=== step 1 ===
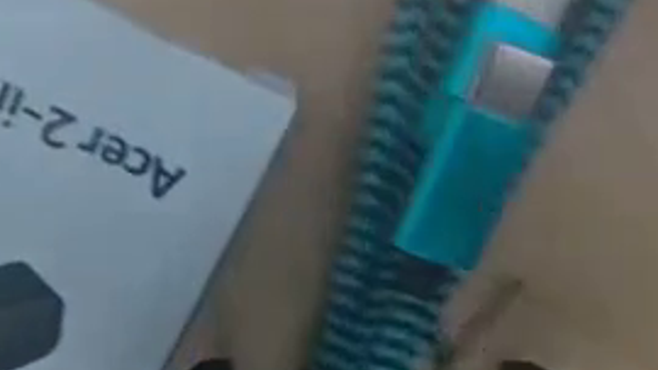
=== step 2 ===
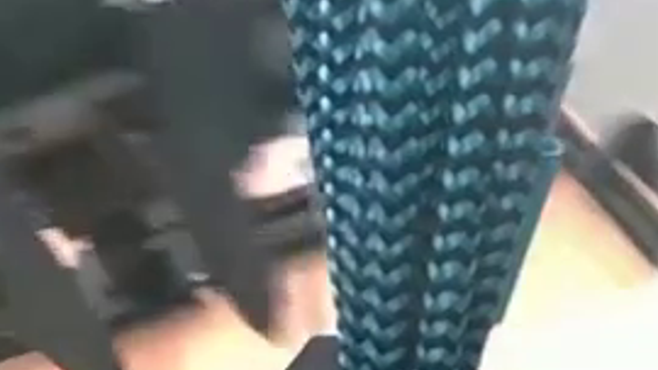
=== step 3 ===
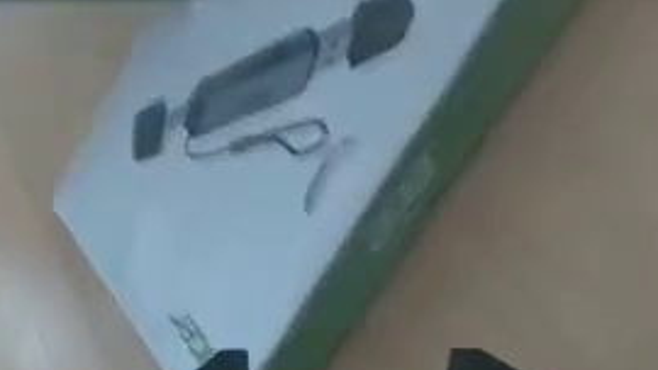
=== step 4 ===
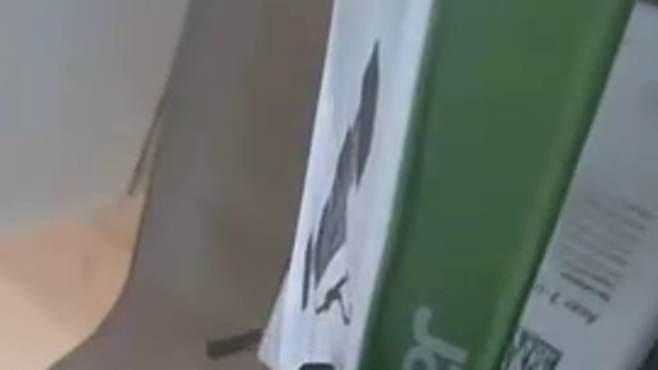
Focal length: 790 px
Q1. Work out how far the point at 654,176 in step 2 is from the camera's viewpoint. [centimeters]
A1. 61.1 cm.

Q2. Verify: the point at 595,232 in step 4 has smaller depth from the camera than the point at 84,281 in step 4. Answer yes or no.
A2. Yes.

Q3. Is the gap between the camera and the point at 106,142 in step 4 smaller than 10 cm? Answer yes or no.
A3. No.

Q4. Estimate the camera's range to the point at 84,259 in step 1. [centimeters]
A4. 9.7 cm.

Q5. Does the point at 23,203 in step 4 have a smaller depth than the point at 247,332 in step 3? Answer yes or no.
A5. No.

